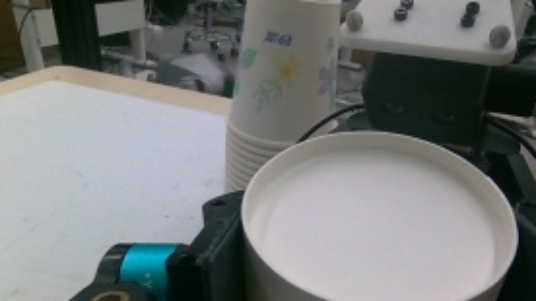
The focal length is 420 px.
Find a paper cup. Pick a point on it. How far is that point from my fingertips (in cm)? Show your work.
Where the fingertips would meet: at (369, 240), depth: about 11.2 cm
Paper cup: at (379, 224), depth: about 8.0 cm
Ahead = object depth - fingertip depth = 8.0 - 11.2 = -3.2 cm
Right of the fingertips: about -0.1 cm
Down from the fingertips: about -0.5 cm
Total distance = sqrt(ahead^2 + right^2 + down^2) = sqrt((-3.2)^2 + (-0.1)^2 + (-0.5)^2) = 3.2 cm
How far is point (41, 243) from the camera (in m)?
0.291
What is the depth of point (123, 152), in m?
0.418
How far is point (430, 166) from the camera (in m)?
0.093
